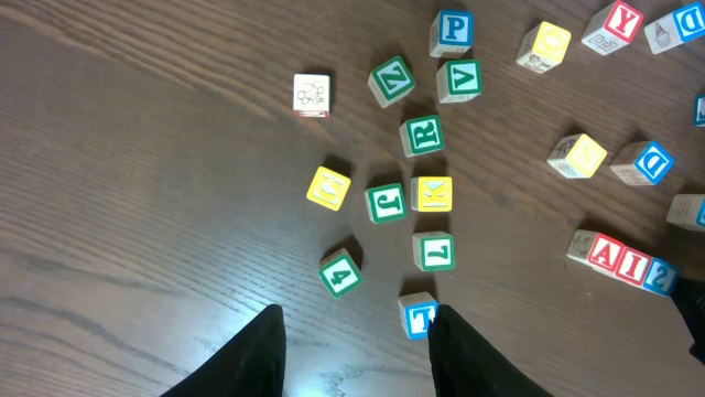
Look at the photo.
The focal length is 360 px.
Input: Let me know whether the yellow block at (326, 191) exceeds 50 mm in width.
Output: no
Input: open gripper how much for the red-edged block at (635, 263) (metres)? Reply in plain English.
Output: The width across the red-edged block at (635, 263) works out to 0.029 m.
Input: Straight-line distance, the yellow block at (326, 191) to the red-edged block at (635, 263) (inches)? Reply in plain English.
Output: distance from the yellow block at (326, 191) to the red-edged block at (635, 263) is roughly 11.4 in
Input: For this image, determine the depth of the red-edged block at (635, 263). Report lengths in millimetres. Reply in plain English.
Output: Measured from the camera, the red-edged block at (635, 263) is 327 mm away.
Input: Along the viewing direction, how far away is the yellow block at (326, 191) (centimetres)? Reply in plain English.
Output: In this image, the depth of the yellow block at (326, 191) is roughly 30.6 cm.
